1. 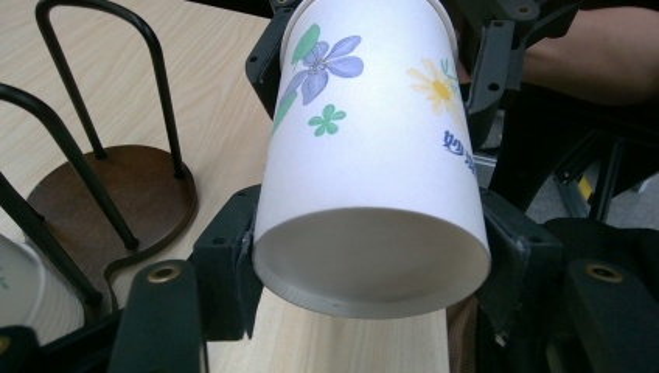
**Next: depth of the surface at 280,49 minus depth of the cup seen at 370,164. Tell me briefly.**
by 6.4 cm

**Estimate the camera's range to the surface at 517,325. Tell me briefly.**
Around 7.1 cm.

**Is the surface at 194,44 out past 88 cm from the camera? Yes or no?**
no

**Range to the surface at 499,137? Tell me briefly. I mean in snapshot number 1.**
Estimated at 152.1 cm.

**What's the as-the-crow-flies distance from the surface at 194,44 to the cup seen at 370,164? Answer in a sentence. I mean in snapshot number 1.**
I'd say 42.5 cm.

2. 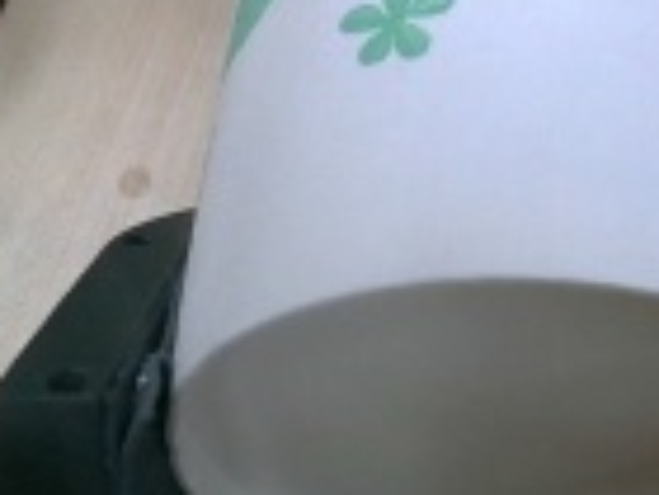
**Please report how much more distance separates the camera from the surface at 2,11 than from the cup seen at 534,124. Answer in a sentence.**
The surface at 2,11 is farther by 15.1 cm.

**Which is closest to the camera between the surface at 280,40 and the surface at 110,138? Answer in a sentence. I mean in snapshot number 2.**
The surface at 280,40 is nearer the lens.

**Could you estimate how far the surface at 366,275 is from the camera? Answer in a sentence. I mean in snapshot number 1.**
The depth is 7.8 cm.

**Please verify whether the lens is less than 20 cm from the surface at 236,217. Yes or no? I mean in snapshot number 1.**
yes

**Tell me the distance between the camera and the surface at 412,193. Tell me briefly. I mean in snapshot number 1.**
6.1 cm.

